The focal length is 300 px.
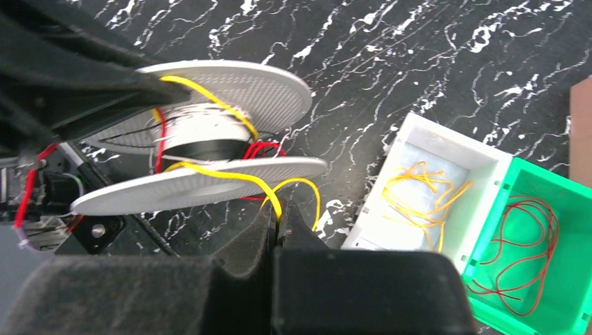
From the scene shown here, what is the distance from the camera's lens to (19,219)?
0.346 meters

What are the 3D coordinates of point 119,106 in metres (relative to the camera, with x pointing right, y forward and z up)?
(-0.105, 0.178, 0.038)

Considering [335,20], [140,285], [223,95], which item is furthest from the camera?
[335,20]

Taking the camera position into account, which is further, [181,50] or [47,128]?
[181,50]

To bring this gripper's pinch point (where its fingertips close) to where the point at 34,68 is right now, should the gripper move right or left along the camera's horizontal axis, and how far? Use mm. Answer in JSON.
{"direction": "left", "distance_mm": 94}

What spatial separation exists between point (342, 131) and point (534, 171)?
0.226 metres

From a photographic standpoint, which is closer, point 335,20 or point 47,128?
point 47,128

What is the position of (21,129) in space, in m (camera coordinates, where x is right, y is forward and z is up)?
(-0.133, 0.145, 0.020)

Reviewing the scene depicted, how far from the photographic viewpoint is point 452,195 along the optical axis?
39.7 centimetres

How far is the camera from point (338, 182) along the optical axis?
1.379 feet

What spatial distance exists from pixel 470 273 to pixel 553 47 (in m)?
0.342

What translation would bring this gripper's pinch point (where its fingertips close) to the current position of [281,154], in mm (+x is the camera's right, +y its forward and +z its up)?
(-13, 283, 40)

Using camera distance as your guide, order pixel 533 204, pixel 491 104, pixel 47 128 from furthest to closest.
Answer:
pixel 491 104 > pixel 533 204 > pixel 47 128

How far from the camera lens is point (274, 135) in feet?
1.446

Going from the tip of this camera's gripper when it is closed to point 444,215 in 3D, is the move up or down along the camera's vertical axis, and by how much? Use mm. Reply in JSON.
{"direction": "down", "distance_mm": 41}

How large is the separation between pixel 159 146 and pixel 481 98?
0.412 meters

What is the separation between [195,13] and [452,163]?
453 millimetres

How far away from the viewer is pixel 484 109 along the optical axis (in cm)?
41.2

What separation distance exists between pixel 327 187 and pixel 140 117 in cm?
26.2

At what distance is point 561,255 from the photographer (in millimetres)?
348

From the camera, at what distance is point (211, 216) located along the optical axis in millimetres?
435

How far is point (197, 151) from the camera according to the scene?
223mm

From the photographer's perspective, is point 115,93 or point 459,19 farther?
point 459,19

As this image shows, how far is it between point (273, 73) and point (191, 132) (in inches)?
2.91

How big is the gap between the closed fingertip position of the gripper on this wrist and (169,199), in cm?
10.1

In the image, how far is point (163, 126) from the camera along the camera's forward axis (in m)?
0.223

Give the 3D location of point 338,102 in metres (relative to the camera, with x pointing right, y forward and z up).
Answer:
(0.060, 0.437, 0.099)
